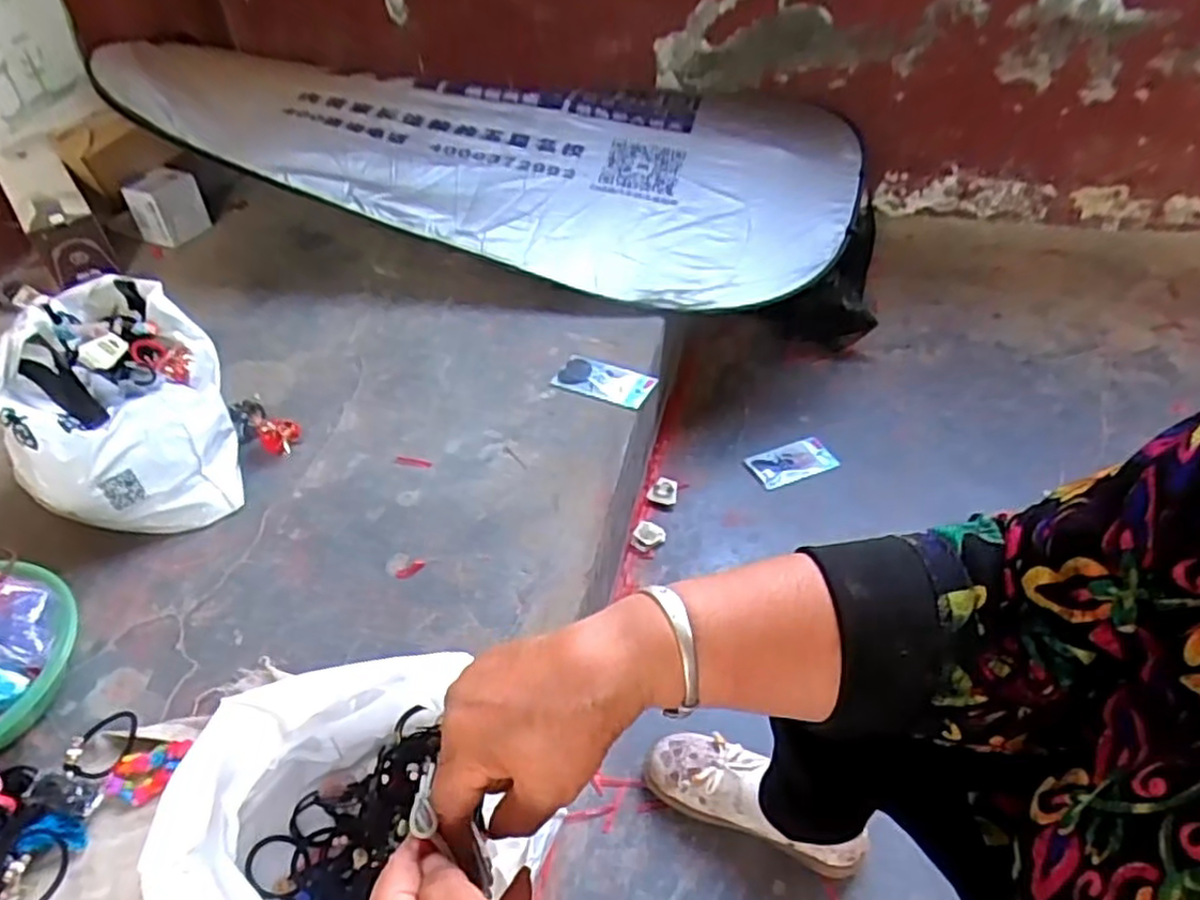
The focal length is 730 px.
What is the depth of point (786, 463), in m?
1.17
